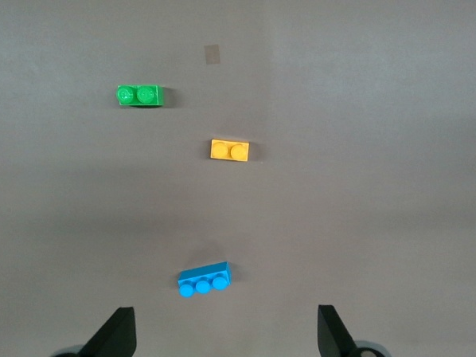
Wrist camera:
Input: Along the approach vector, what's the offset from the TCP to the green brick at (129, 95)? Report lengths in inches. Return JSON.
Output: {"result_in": 13.0}
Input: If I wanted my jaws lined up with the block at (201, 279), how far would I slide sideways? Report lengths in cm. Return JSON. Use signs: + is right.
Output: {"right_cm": -7.6}
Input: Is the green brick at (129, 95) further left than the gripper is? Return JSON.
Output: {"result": true}
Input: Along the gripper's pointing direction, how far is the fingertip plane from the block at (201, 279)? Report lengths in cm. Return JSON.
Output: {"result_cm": 39.8}
